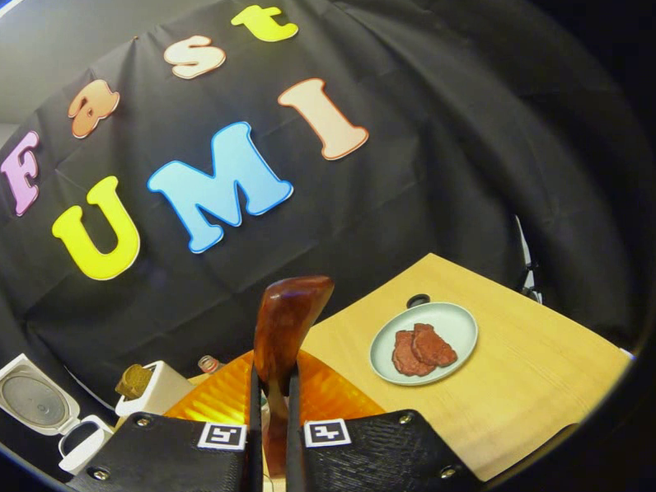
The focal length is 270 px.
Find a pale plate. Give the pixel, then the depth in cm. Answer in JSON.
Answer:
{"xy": [424, 343], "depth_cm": 42.0}

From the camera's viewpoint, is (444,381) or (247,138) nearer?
(444,381)

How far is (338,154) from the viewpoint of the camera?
72.2 centimetres

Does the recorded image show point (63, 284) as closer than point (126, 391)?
No

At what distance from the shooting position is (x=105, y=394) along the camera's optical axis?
0.638m

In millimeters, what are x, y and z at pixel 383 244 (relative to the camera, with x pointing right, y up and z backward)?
(166, 5, -776)

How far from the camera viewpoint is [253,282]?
73.3 centimetres

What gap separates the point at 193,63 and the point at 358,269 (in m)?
0.941

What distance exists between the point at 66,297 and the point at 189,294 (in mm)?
507

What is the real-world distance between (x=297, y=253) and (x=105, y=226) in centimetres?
60.9

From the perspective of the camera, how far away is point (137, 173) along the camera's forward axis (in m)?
0.613

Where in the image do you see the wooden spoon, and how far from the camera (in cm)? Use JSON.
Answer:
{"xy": [282, 341], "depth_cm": 9.7}

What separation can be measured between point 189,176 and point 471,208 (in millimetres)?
843

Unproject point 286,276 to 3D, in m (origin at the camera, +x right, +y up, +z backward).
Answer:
(-0.116, -0.099, -0.747)

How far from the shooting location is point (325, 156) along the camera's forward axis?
2.353 ft

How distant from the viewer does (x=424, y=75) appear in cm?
60.2

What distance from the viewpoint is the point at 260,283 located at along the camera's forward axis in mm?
737

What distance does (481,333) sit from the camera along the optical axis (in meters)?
0.383

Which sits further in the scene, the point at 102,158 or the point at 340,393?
the point at 102,158

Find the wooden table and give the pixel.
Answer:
(533, 382)
